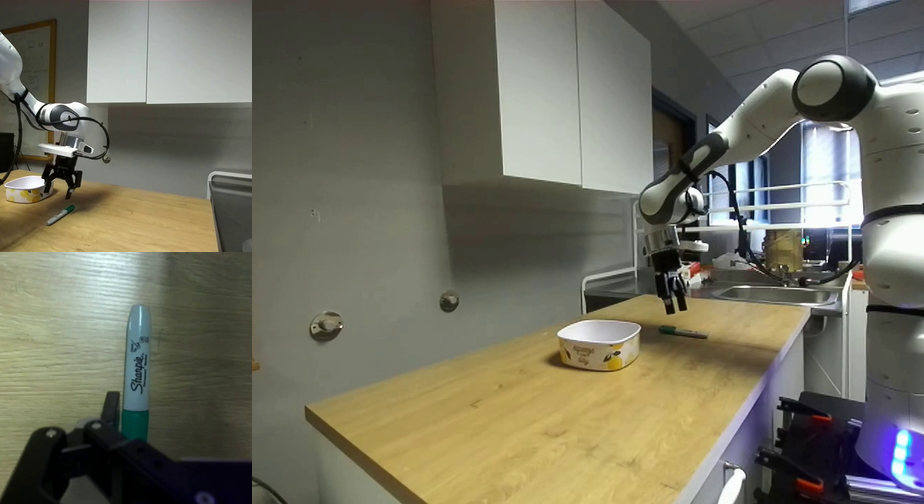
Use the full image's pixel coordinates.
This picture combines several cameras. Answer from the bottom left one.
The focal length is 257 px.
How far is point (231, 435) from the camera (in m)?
0.25
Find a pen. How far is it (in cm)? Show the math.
Pixel: (137, 368)
Edges: (124, 372), (149, 373)
Apparent span = √((149 − 124)² + (373 − 372)²) = 25 px
True span ≈ 2.1 cm
Depth = focal length × true span ÷ apparent span = 257 × 2.1 ÷ 25 = 21.6 cm
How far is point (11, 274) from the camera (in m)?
0.21
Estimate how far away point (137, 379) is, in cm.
21.7
